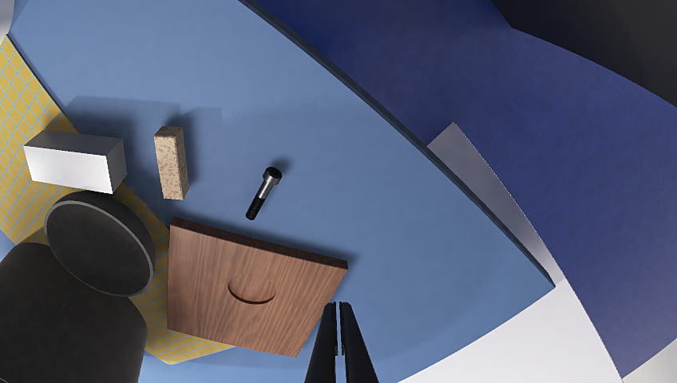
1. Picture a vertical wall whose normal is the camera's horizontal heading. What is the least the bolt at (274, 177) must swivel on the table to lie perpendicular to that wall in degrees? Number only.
35
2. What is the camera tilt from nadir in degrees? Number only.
34
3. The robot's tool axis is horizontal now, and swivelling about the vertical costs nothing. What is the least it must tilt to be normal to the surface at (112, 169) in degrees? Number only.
2
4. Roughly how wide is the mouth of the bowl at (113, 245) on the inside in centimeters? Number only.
10
